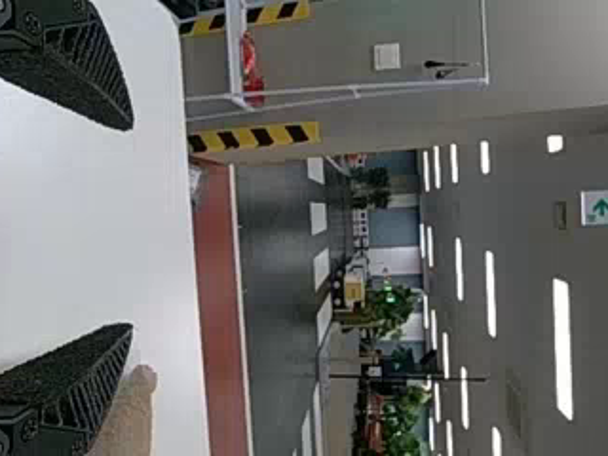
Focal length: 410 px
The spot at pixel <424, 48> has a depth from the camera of 2008 mm.
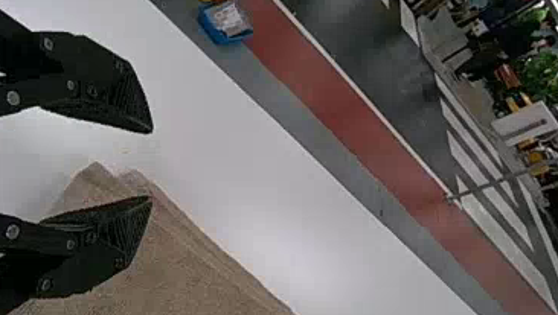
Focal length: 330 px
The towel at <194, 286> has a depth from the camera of 279 mm.
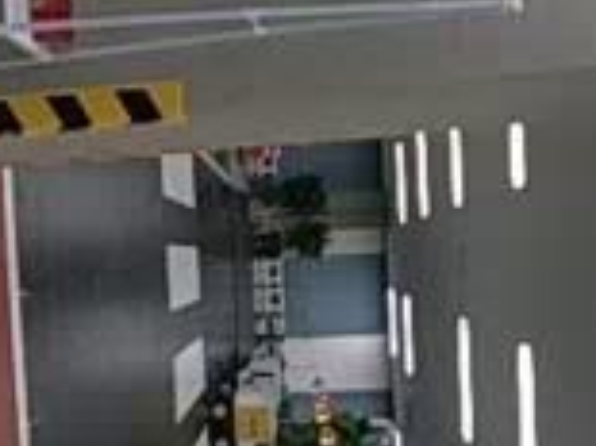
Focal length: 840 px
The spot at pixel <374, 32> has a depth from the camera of 2150 mm.
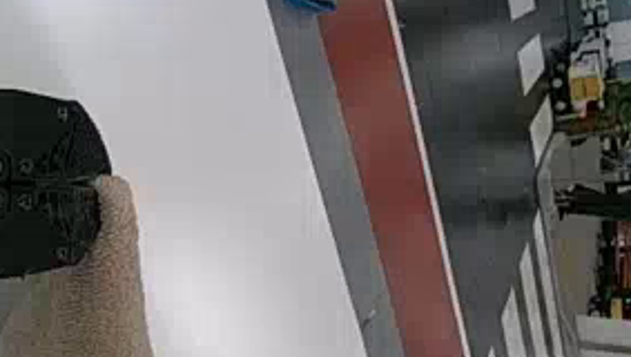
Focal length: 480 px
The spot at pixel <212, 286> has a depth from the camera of 437 mm.
